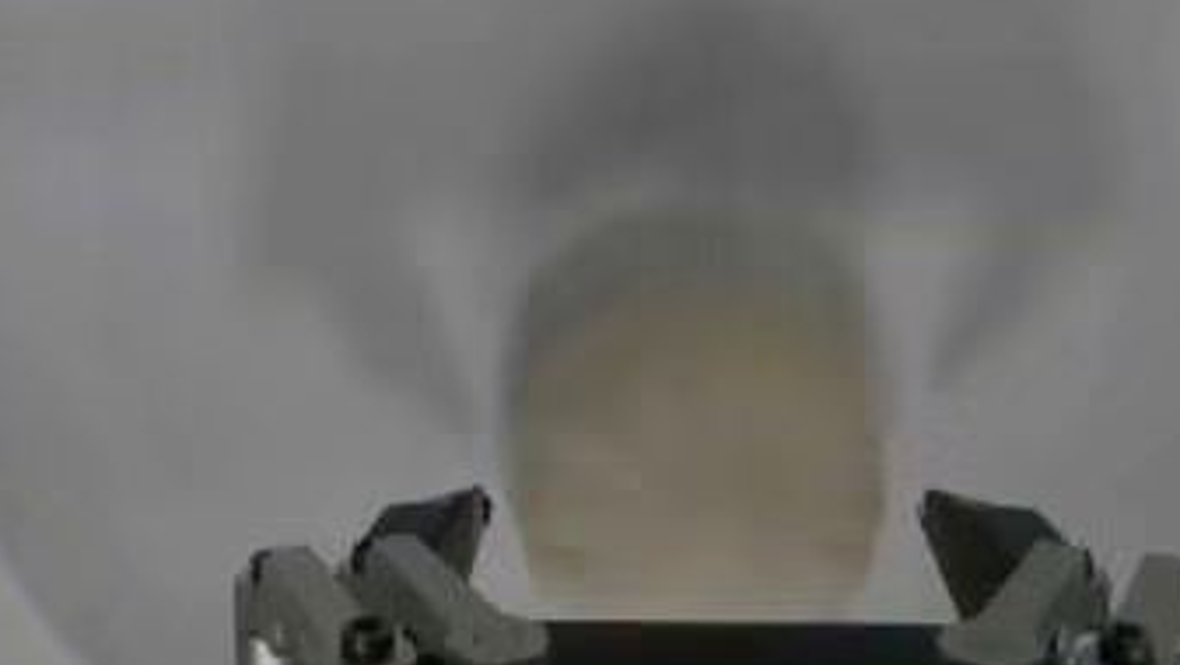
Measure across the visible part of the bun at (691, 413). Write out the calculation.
Actual span ≈ 8.4 cm
Opposite edges: (505, 413), (877, 413)
Apparent span = 877 - 505 = 372 px
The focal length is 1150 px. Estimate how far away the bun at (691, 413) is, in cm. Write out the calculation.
Distance = focal length · actual span / apparent span = 1150 · 8.4 / 372 = 26.0 cm
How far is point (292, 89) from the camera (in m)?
0.241
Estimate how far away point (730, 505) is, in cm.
25.8
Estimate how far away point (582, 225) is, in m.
0.253
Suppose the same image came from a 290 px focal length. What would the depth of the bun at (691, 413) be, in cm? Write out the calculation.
Distance = focal length · actual span / apparent span = 290 · 8.4 / 372 = 6.5 cm
